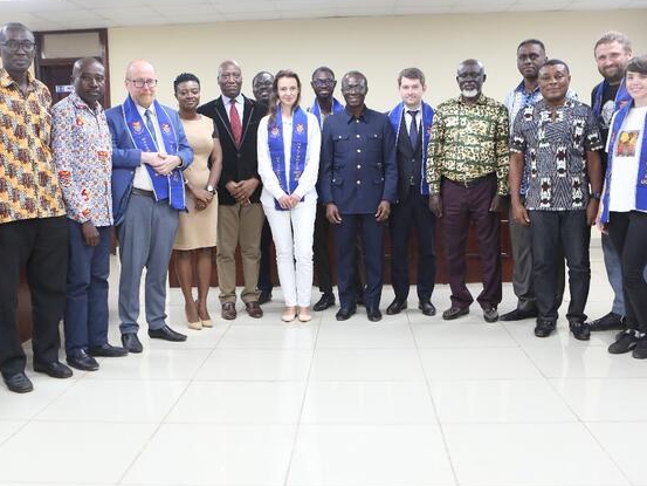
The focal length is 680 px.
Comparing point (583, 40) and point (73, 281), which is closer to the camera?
point (73, 281)

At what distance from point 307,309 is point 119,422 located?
1.97 meters

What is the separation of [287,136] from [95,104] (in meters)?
1.30

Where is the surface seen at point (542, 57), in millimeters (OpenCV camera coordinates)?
(1380, -1166, 4364)

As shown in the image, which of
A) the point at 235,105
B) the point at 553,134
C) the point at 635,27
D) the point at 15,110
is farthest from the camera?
the point at 635,27

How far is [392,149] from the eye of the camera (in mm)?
4530

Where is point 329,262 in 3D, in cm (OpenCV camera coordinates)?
(4, 15, 523)

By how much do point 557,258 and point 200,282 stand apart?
2.26m

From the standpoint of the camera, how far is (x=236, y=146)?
15.1 feet

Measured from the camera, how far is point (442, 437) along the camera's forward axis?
2713 millimetres

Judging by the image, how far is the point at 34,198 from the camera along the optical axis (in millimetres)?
3157

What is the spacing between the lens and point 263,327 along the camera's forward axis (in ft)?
14.9

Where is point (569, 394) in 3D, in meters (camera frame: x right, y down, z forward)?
(1.14, 0.70, 3.19)

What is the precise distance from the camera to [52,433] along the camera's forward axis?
9.17ft

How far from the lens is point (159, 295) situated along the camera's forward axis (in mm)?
4165

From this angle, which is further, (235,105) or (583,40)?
(583,40)

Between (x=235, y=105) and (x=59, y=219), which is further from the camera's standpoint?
(x=235, y=105)

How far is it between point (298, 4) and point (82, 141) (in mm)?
5159

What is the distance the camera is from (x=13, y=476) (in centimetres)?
242

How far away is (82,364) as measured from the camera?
361 centimetres

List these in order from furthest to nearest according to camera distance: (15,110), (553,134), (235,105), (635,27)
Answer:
(635,27), (235,105), (553,134), (15,110)

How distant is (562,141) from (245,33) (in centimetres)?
591

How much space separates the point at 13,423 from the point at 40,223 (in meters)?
0.94
